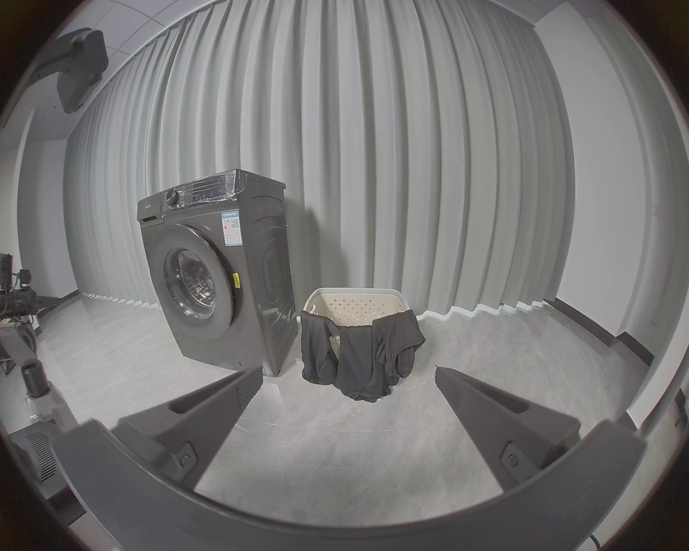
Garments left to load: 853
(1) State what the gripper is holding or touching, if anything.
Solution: Nothing; its jaws are open and empty.
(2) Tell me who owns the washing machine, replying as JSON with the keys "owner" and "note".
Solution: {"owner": null, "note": "The photo doesn't show who owns the washing machine."}
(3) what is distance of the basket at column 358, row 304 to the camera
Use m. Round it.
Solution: 0.85
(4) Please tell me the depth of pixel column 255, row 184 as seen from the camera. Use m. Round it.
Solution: 0.57
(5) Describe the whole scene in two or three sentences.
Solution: A dark grey front-loading washing machine stands on a pale floor in front of a long, light grey-green curtain. Beside it is a light-coloured basket with dark cloth draped over its front edge. Two dark gripper jaws reach in from the bottom of the wide, fisheye view.
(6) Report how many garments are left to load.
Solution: There are 853 garments left to load.
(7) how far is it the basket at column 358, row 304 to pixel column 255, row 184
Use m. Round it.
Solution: 0.65
